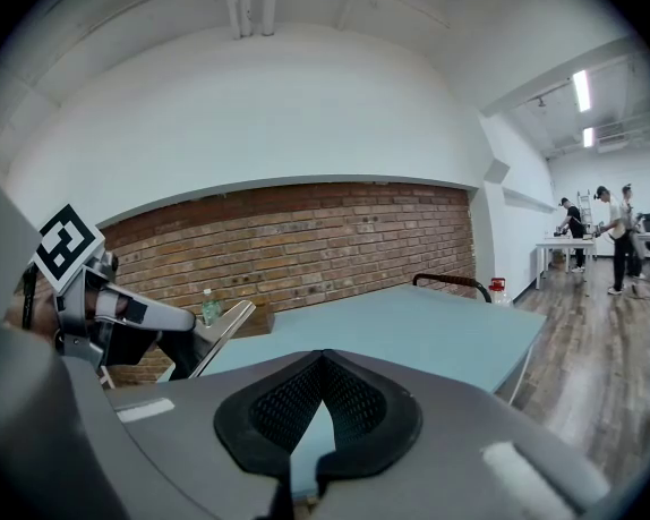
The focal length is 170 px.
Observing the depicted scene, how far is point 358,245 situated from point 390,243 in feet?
0.736

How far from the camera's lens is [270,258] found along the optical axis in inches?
34.19

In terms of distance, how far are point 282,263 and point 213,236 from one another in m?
0.397

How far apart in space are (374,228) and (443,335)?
0.731 m

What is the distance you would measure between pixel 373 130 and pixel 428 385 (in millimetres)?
1180

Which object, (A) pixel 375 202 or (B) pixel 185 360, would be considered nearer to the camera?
(B) pixel 185 360

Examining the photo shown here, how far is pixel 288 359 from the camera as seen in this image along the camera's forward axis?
92 mm

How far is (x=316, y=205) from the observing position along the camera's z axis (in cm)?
92.7

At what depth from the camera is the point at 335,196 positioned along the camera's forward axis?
953 millimetres

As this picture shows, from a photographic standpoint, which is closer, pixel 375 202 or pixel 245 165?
pixel 245 165

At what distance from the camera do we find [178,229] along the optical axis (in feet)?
2.448

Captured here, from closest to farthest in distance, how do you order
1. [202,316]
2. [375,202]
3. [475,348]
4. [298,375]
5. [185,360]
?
1. [298,375]
2. [185,360]
3. [475,348]
4. [202,316]
5. [375,202]

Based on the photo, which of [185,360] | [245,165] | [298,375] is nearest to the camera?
[298,375]

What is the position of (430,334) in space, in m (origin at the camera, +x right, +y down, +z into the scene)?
(0.318, 0.222, 0.437)

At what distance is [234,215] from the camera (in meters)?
0.821

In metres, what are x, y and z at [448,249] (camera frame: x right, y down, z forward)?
(0.984, -0.087, 1.185)

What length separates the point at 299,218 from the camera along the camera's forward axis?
2.968ft

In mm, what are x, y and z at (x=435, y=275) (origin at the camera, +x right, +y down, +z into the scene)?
(587, 81, 814)

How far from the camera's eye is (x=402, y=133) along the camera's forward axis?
91.9 centimetres

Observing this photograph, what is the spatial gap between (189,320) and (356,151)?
1004 mm

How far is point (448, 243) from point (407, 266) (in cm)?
48.7

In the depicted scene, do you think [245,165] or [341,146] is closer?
[245,165]

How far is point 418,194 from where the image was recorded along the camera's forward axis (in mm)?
1106
